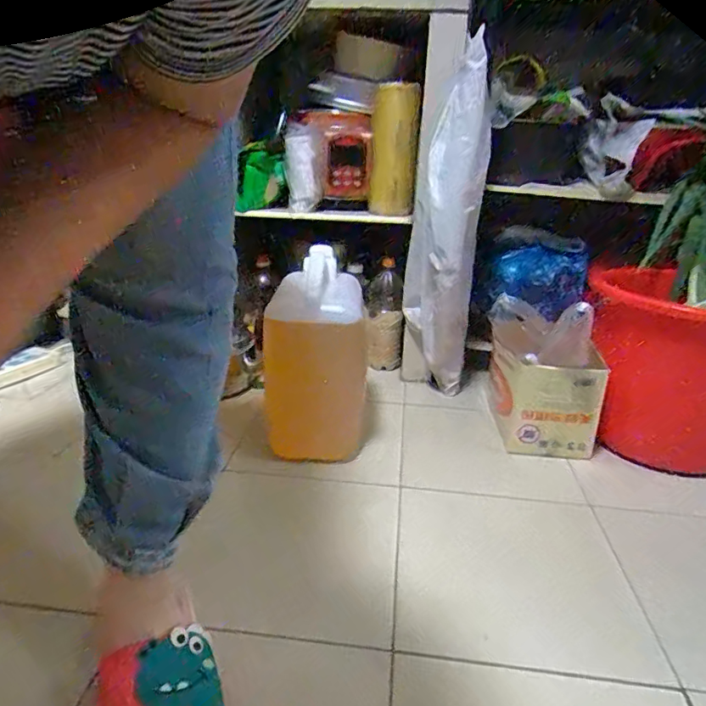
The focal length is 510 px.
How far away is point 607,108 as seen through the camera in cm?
107.2

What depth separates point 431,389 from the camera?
116.5cm

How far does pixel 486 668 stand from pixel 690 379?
60.7 cm

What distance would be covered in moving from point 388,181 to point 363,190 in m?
0.06

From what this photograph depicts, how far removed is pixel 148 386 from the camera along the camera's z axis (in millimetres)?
439

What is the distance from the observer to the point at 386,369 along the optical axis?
125.0cm

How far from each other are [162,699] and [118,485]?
192 mm

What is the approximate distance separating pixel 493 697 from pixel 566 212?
2.885 feet

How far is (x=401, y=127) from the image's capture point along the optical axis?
3.523ft

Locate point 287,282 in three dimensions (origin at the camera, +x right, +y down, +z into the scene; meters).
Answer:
(-0.116, -0.123, 0.892)

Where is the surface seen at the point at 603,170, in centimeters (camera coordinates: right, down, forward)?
(52.7, -38.2, 106.6)

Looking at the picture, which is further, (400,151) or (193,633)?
(400,151)

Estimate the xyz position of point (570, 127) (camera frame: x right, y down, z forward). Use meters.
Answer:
(0.476, -0.493, 1.111)

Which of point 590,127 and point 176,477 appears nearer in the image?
point 176,477

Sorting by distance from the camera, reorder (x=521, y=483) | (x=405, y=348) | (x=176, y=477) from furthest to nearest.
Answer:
(x=405, y=348) > (x=521, y=483) > (x=176, y=477)

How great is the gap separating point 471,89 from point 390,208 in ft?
0.93

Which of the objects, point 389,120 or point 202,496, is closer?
point 202,496

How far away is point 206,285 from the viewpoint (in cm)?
41.1

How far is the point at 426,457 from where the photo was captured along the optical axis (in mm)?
1156

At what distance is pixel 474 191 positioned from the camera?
0.95 metres

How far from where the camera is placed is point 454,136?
939mm

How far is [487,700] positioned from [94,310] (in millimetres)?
535

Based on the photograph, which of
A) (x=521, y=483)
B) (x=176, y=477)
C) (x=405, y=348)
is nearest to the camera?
(x=176, y=477)
